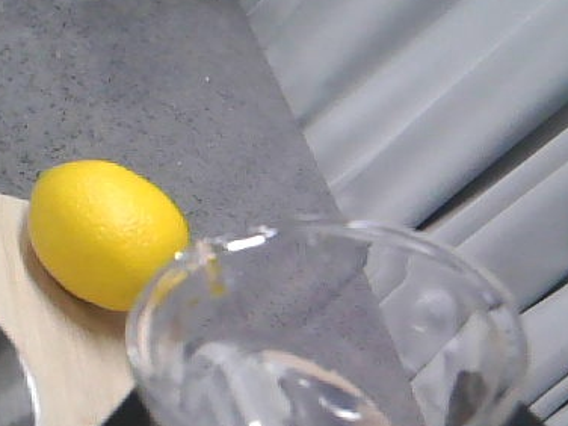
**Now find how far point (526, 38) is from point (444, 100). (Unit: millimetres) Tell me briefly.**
Somewhere around 91 millimetres.

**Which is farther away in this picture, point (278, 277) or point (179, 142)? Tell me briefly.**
Point (179, 142), by depth.

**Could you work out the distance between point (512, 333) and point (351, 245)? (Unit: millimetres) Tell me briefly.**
Around 24 millimetres.

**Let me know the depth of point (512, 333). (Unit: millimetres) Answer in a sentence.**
That's 96 millimetres.

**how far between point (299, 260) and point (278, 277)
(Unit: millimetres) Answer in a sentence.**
That's roughly 4 millimetres.

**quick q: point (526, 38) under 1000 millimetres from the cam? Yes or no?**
Yes.

